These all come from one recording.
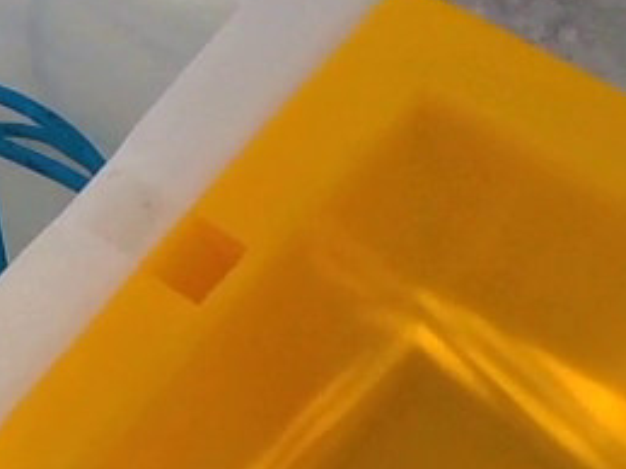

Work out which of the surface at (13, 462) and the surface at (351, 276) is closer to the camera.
The surface at (13, 462).
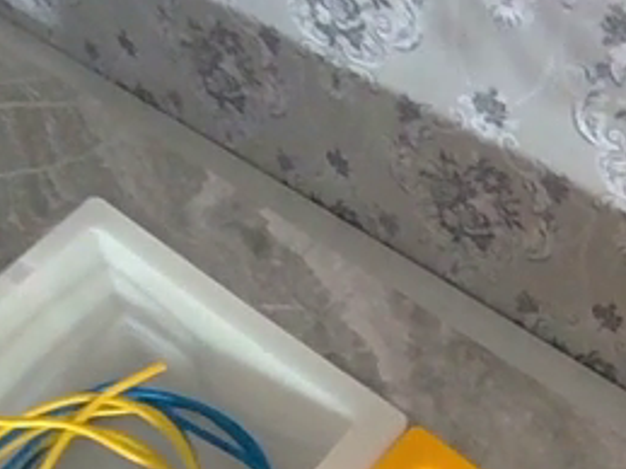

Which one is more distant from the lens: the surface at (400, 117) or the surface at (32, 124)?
The surface at (32, 124).
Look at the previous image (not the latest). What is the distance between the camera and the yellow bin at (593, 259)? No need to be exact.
About 0.09 m.
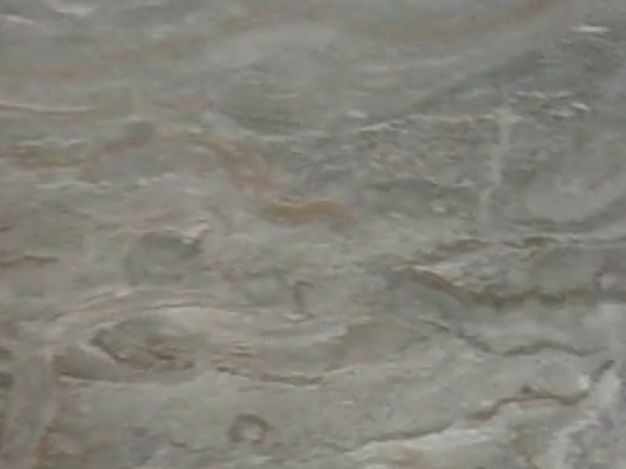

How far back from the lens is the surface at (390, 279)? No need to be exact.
About 0.37 m.
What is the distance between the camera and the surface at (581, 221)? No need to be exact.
About 0.38 m.
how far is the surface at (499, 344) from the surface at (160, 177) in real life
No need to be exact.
About 0.15 m.
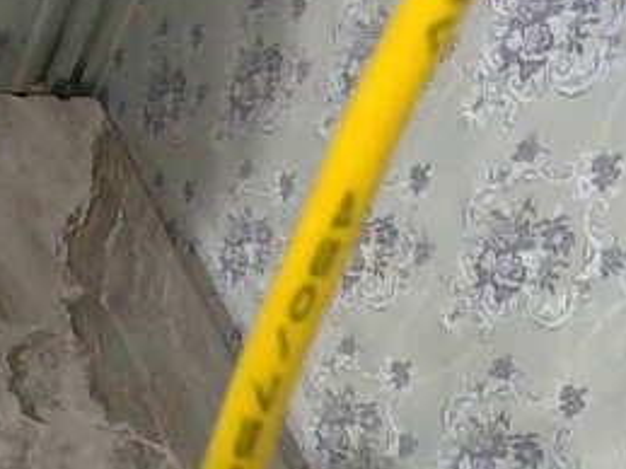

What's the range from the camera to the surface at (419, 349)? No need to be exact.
About 0.42 m.
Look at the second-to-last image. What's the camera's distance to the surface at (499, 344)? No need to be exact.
About 0.36 m.
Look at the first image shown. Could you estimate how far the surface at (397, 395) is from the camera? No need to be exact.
About 0.15 m.
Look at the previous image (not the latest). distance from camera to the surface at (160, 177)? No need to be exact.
About 0.38 m.
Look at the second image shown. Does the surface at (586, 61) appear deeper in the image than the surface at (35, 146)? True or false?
False.
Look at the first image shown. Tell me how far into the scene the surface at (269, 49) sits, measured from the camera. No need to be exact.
About 0.09 m.
